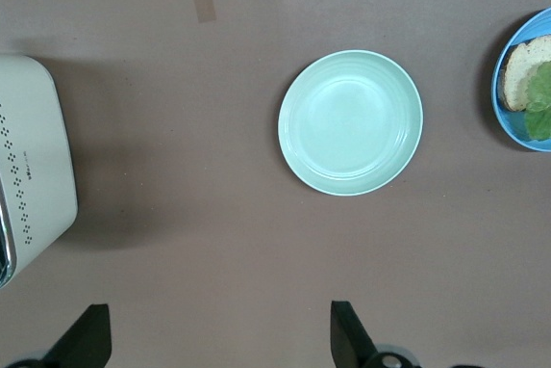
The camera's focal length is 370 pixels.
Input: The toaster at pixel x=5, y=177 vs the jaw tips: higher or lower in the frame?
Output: In the frame, the toaster at pixel x=5, y=177 appears higher than the jaw tips.
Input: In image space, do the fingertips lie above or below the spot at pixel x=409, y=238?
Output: The fingertips appear below the spot at pixel x=409, y=238 in the image.
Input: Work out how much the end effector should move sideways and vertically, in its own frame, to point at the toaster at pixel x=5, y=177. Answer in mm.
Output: Move the gripper 230 mm left and 36 mm up.
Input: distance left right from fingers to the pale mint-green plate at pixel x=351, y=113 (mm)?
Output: 156 mm right, more or less.
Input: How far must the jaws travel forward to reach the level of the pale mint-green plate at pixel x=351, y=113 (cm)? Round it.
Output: The pale mint-green plate at pixel x=351, y=113: 37 cm.
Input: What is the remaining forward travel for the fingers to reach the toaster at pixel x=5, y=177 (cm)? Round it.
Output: Still 21 cm.
